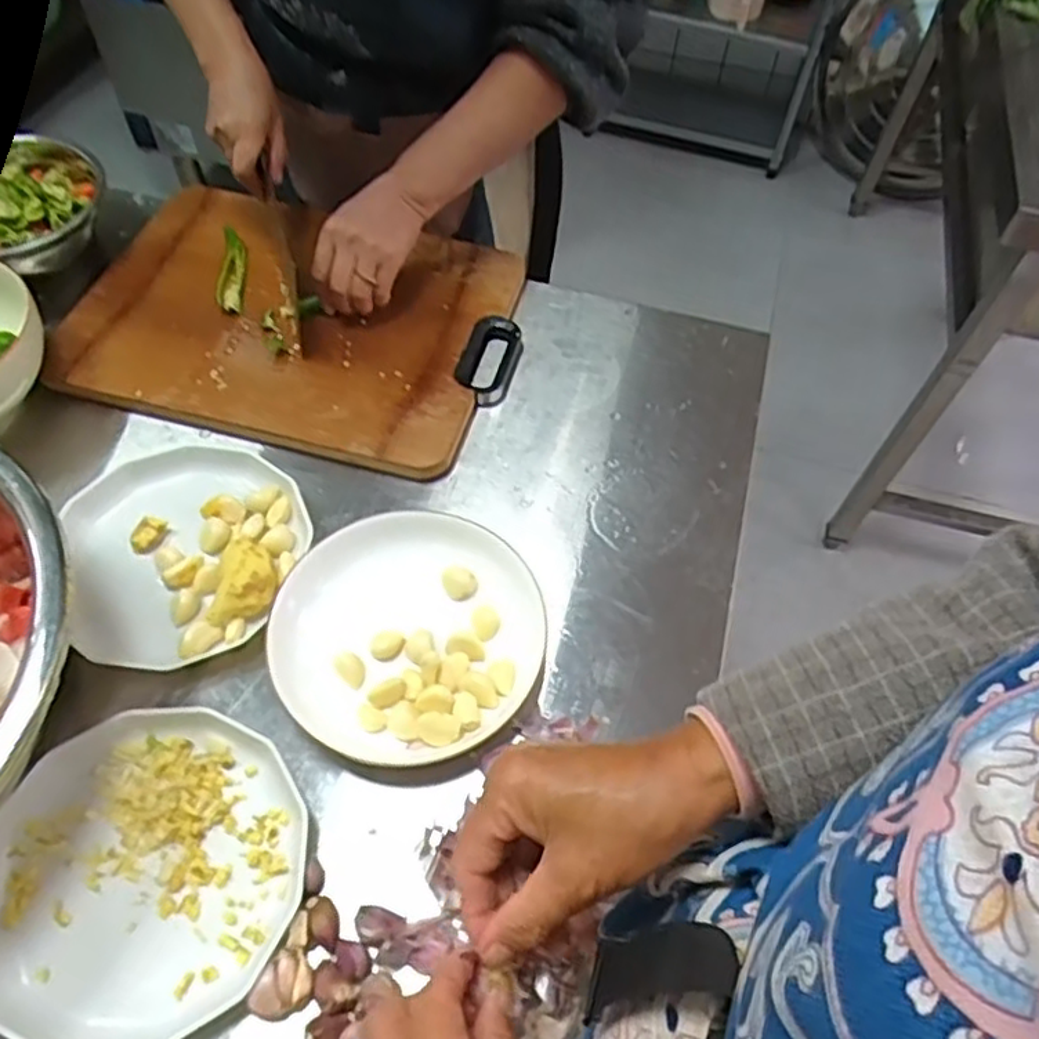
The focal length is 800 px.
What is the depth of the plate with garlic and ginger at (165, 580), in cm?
63.4
